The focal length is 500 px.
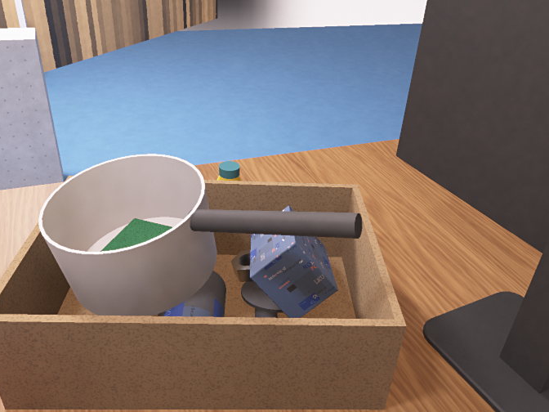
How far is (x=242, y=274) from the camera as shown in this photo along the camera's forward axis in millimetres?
629

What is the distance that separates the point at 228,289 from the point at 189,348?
0.198m

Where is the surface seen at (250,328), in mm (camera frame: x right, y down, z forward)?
(-22, 109, 448)

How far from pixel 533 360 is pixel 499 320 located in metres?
0.097

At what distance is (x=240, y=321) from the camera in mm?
448

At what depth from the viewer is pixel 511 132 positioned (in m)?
0.527

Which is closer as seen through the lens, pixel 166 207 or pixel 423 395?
pixel 423 395

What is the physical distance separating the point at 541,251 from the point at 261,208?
0.339m

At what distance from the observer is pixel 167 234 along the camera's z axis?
47.2 centimetres

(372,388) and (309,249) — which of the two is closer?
(372,388)

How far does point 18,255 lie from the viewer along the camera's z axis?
511 mm

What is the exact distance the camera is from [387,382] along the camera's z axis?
1.622ft

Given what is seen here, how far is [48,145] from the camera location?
2082mm

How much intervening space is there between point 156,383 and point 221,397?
0.216 feet

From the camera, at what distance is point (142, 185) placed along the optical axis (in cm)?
61.3

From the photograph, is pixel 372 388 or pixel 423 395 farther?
pixel 423 395

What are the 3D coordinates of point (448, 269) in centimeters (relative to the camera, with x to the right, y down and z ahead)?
(25.1, 9.2, 72.1)
